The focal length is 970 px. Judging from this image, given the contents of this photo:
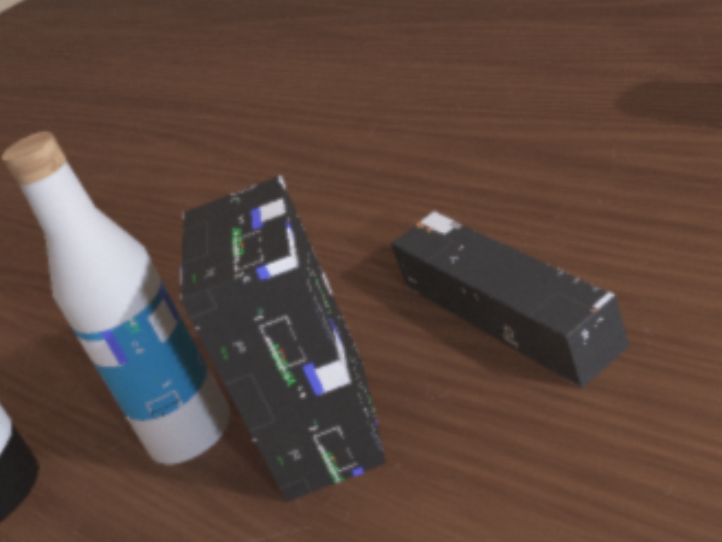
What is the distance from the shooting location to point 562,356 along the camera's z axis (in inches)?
23.16

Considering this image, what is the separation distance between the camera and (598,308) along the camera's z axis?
1.900ft

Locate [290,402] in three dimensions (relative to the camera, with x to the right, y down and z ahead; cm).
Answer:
(-3.9, 7.3, 56.7)

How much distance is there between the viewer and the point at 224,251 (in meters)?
0.543

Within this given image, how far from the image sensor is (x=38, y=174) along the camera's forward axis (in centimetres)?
56.0

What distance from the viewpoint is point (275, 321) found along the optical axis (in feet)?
1.757

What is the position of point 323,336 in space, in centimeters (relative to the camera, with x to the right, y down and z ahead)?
(-2.0, 3.5, 54.6)

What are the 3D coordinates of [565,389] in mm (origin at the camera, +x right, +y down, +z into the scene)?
(124, 71, 598)

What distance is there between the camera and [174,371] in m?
0.636

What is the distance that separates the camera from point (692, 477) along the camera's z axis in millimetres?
519

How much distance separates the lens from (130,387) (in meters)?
0.632

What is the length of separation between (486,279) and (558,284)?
0.167 feet

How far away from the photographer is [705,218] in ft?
2.222
